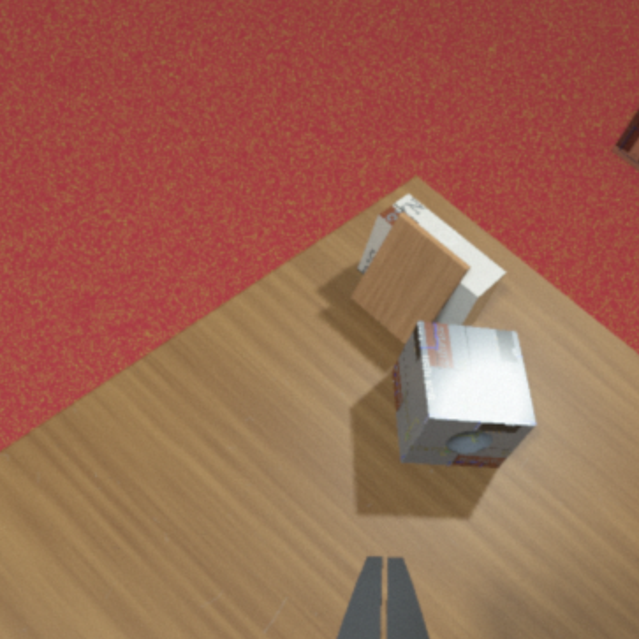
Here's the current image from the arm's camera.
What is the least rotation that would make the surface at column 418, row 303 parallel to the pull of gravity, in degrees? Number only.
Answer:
18
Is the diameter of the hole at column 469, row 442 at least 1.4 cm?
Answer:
yes
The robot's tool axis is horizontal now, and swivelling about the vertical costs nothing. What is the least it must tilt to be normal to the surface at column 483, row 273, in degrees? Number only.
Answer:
90
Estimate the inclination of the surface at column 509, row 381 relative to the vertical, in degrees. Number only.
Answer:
90
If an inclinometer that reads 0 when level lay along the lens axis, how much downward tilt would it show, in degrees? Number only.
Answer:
52
